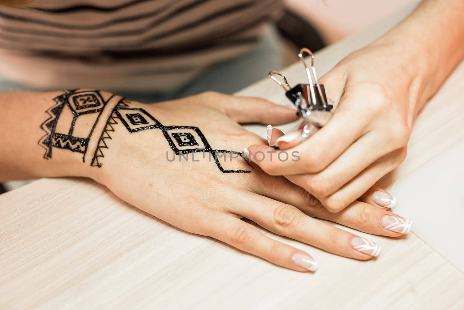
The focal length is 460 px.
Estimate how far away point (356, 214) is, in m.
0.295
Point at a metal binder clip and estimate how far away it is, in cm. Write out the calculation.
Location: (307, 97)
Edge pixels: (298, 54), (319, 128)
Size in the image = √((319 - 298)² + (128 - 54)²) = 77 px
Physical size ≈ 4.6 cm
Distance from the camera = focal length · physical size / size in the image = 460 · 4.6 / 77 = 27.5 cm
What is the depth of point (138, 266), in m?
0.294
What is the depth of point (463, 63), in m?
0.392
